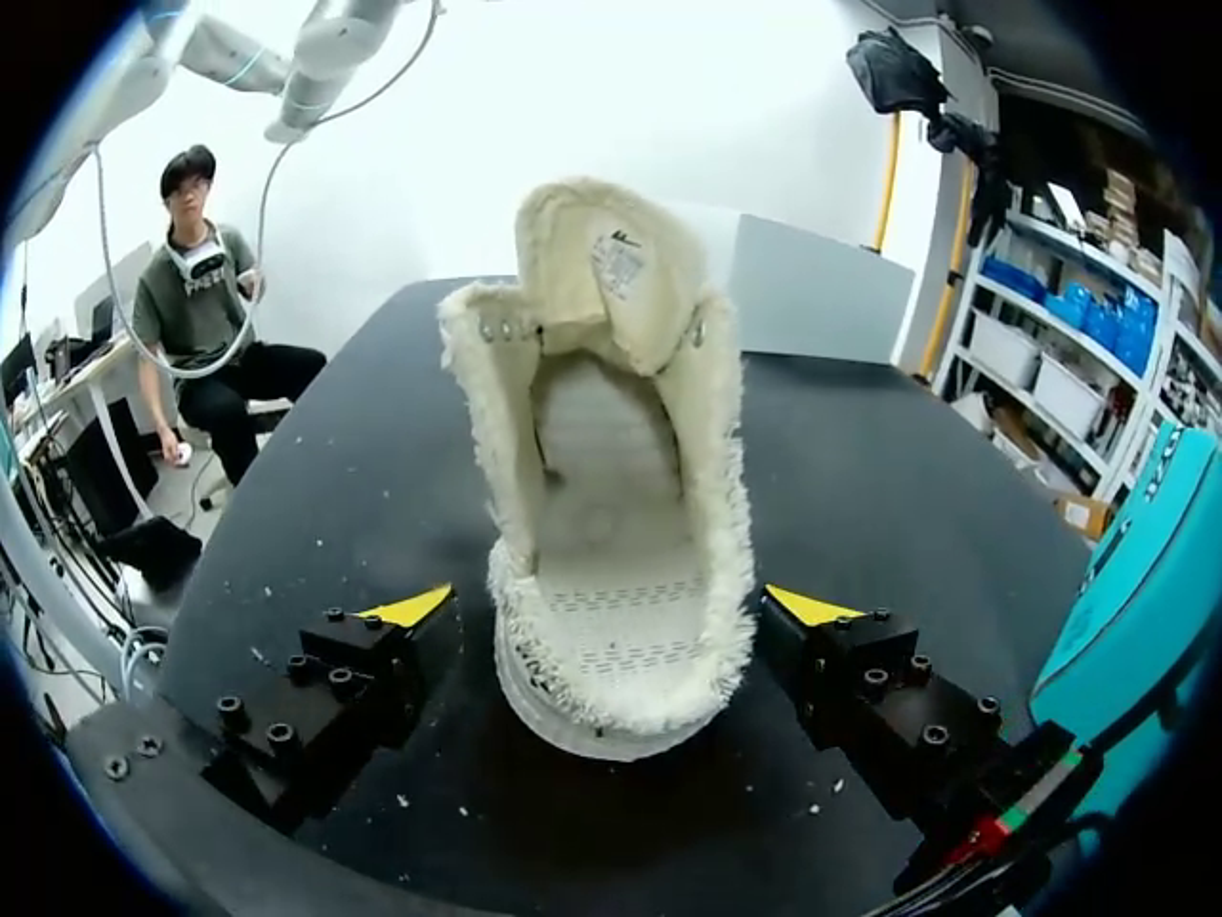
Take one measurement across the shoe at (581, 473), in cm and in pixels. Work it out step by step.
Actual size ≈ 7.6 cm
Edges: (487, 490), (741, 445)
Size in pixels = √((741 − 487)² + (490 − 445)²) = 258 px
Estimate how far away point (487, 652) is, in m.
0.122
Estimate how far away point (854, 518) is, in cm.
19.4
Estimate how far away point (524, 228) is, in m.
0.143
